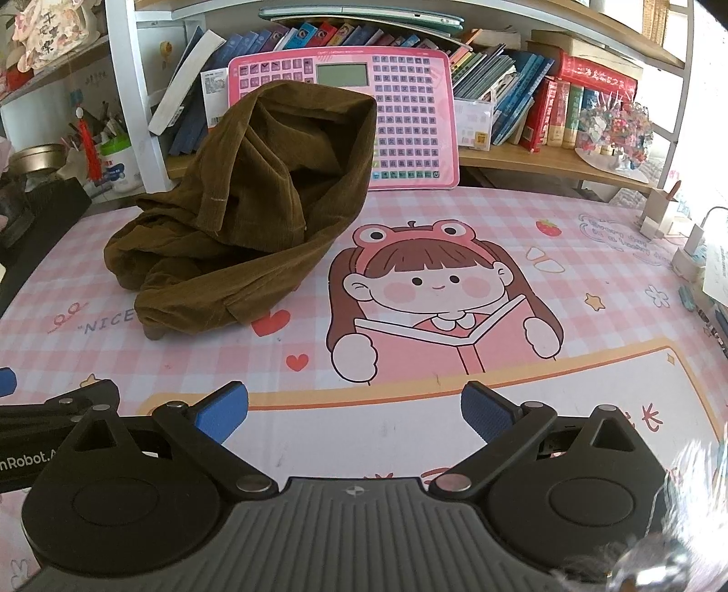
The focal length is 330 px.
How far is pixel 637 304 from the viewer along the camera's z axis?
0.28m

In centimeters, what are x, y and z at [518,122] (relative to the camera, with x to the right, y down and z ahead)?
(27.8, -30.1, 46.2)

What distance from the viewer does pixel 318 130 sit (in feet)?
0.81

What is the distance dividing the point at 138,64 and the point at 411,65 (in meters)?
0.38

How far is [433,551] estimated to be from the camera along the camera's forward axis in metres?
0.04

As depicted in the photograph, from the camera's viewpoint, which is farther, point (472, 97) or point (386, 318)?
point (472, 97)

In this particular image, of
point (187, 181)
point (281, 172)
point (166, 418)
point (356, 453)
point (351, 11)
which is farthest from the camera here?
point (351, 11)

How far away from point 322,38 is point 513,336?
0.46 metres

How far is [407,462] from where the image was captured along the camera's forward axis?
186mm

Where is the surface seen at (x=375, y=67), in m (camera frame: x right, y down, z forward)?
(0.031, -0.316, 0.378)

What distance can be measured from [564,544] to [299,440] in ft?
0.61

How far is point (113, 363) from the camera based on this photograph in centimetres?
23.8

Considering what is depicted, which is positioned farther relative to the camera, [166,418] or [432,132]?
[432,132]

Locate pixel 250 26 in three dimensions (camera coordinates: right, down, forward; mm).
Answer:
(-193, -524, 465)

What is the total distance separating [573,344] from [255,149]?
29.3cm

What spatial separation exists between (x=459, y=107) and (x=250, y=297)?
403 mm

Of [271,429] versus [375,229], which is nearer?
[271,429]

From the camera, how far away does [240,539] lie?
39 millimetres

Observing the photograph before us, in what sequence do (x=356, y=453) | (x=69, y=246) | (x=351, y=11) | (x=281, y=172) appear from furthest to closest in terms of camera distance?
(x=69, y=246), (x=351, y=11), (x=281, y=172), (x=356, y=453)

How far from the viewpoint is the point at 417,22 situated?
33.0cm

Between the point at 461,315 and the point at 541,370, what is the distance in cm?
8.1

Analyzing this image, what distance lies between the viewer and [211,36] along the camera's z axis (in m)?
0.31

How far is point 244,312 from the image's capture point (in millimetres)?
253
